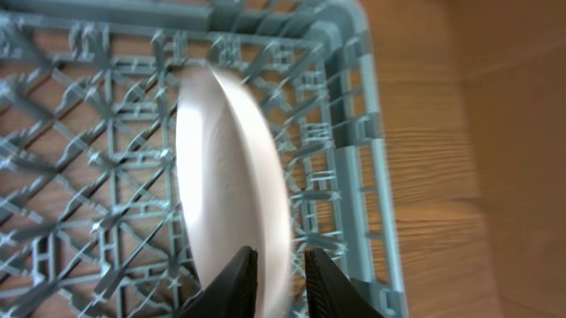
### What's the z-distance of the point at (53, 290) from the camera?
Depth: 26.1 centimetres.

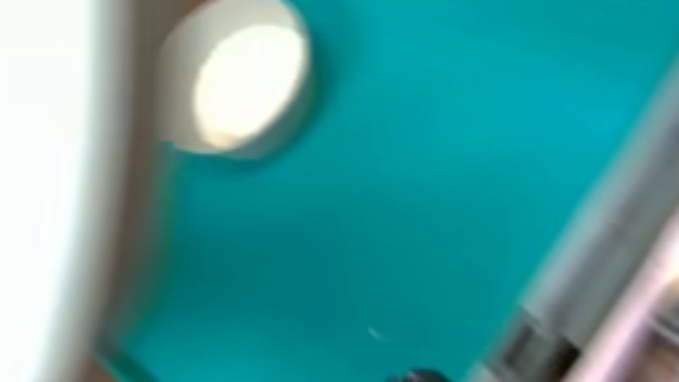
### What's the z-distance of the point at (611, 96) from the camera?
Depth: 49.0 centimetres.

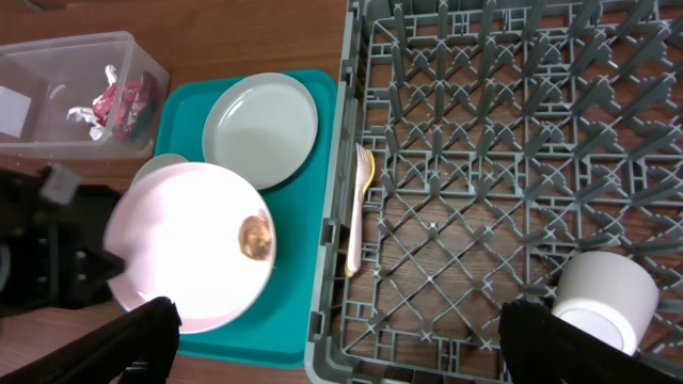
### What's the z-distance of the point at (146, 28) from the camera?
Depth: 66.3 centimetres.

